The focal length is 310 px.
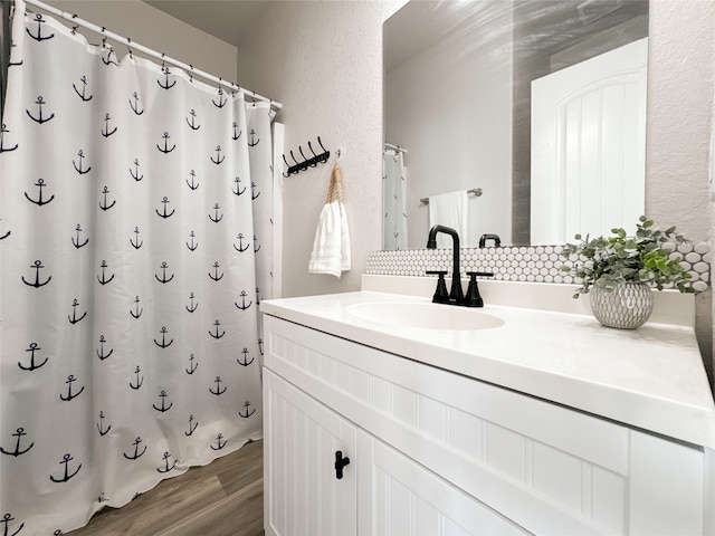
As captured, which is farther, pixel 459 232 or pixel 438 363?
pixel 459 232

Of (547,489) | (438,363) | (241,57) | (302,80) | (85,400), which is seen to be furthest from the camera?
(241,57)

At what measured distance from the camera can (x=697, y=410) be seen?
264 mm

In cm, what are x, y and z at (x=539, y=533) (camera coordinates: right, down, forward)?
(21, 31, 36)

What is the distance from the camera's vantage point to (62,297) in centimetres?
110

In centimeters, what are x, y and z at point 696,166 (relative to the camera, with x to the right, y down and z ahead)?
(66, -20, 60)

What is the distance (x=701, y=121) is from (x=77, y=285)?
72.0 inches

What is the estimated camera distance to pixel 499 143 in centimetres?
89

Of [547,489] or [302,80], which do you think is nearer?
[547,489]

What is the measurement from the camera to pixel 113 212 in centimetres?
118

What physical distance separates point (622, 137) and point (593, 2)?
35 centimetres

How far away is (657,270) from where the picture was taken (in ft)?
1.72

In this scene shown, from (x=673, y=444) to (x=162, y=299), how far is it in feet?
5.11

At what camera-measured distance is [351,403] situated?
0.60m

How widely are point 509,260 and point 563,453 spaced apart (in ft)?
1.94

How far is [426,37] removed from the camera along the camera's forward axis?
1.08 metres

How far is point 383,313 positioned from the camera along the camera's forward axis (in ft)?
3.03

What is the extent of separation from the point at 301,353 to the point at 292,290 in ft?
3.09

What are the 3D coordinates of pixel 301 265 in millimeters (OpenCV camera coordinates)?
(-293, -15, 1597)

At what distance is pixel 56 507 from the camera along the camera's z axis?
106cm

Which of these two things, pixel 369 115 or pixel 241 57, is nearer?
pixel 369 115

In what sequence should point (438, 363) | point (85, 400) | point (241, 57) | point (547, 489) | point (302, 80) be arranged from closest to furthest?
point (547, 489), point (438, 363), point (85, 400), point (302, 80), point (241, 57)

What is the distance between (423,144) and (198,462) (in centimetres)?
163
